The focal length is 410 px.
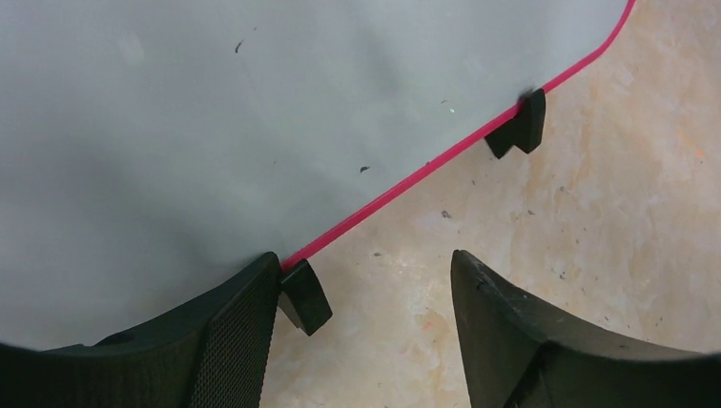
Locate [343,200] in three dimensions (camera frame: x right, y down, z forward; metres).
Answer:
(-0.006, -0.001, 0.153)

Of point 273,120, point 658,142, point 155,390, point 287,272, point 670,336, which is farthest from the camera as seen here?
point 658,142

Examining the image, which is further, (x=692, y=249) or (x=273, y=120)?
(x=692, y=249)

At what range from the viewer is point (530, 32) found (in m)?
0.169

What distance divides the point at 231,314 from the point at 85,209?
0.047m

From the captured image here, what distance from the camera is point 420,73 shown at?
14.5 cm

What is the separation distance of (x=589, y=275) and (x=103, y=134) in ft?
0.829

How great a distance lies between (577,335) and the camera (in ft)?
0.241

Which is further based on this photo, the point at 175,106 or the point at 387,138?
the point at 387,138

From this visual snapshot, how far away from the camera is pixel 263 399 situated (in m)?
0.173

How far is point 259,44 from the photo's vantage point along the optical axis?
10.7cm

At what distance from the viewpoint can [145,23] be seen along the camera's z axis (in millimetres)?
91

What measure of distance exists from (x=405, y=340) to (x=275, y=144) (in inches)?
4.79

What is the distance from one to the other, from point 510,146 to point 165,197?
0.171 m

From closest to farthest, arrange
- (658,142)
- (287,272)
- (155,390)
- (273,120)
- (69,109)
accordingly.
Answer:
(155,390), (69,109), (273,120), (287,272), (658,142)

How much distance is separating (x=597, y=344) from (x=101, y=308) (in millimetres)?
123

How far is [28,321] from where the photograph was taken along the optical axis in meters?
0.107

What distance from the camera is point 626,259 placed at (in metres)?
0.255

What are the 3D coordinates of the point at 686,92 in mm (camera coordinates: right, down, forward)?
(242, -83, 300)

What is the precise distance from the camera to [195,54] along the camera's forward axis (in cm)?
10.0

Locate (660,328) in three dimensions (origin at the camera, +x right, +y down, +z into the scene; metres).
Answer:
(0.191, 0.079, 0.256)

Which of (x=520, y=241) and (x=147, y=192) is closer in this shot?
(x=147, y=192)

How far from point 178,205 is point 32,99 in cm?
4.1
